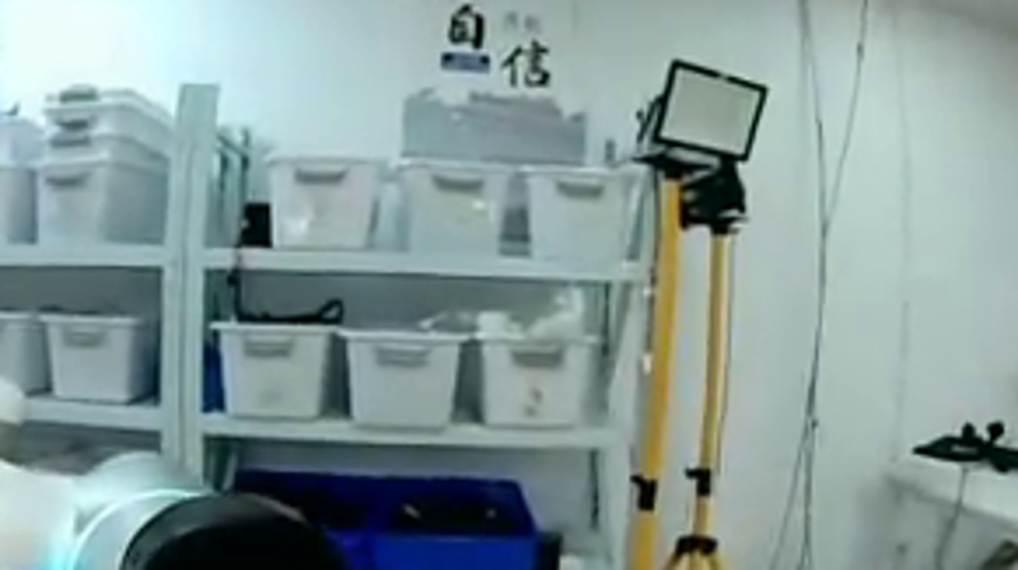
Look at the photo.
Question: From this photo, how wide is the white box near 271,361? Measure in metres.
Answer: 0.25 m

Question: The white box near 271,361 is how far from the camera? Measure in metres.
Answer: 1.73 m

